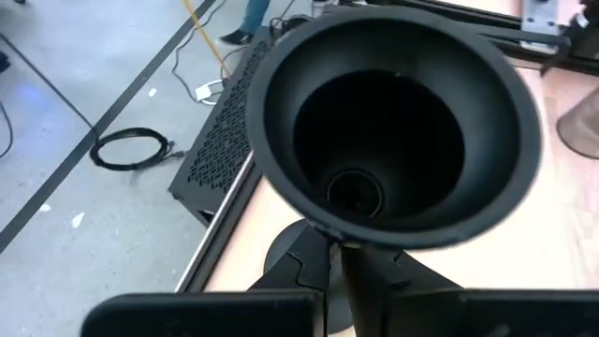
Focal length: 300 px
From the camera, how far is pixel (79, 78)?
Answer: 1623 mm
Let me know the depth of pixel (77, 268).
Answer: 1150 mm
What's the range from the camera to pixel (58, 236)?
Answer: 1209 mm
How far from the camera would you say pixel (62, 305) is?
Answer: 1089 mm
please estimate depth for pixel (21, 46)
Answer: 1760 mm
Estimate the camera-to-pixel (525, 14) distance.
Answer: 489 mm
